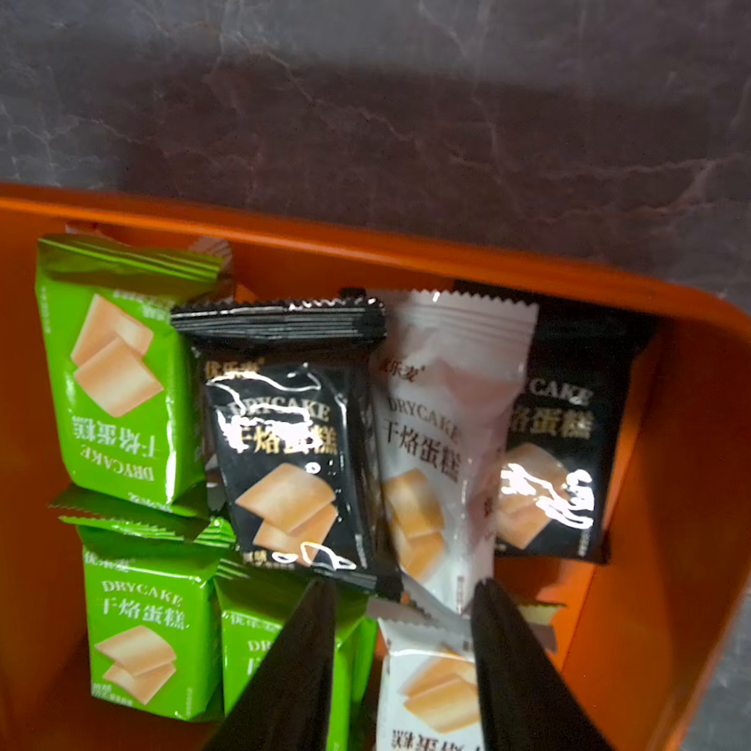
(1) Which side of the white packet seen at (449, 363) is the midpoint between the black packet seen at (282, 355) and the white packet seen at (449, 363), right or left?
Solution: left
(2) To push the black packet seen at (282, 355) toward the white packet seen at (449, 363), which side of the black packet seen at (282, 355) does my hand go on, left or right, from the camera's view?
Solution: left
